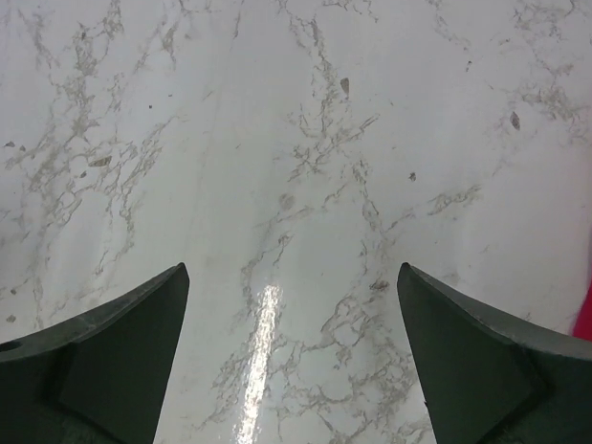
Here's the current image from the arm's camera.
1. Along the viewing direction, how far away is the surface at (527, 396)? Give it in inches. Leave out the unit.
3
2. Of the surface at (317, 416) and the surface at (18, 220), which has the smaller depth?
surface at (317, 416)
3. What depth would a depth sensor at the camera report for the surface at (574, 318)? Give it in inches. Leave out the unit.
9
